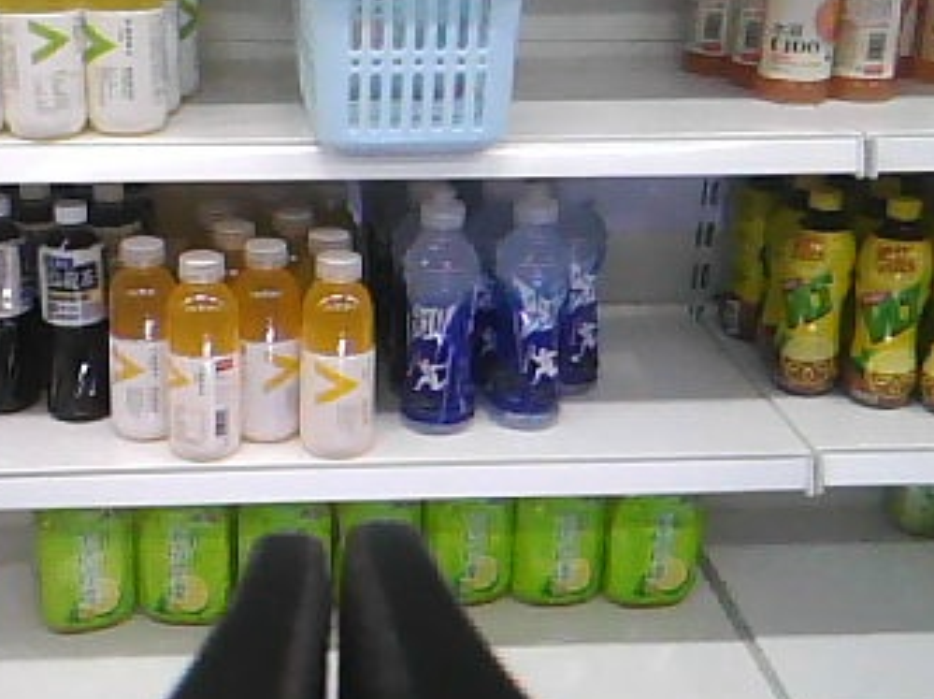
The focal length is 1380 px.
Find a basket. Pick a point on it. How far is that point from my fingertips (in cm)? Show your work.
Where the fingertips would meet: at (329, 625), depth ~ 12.0 cm
Basket: at (408, 9), depth ~ 96.6 cm
Forward = object depth - fingertip depth = 96.6 - 12.0 = 84.6 cm
Right of the fingertips ~ 5.6 cm
Down from the fingertips ~ -21.8 cm
Distance = sqrt(forward**2 + right**2 + down**2) = sqrt(84.6**2 + 5.6**2 + (-21.8)**2) = 87.5 cm
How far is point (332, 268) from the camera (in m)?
1.127
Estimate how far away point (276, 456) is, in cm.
116.1
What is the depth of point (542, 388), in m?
1.202
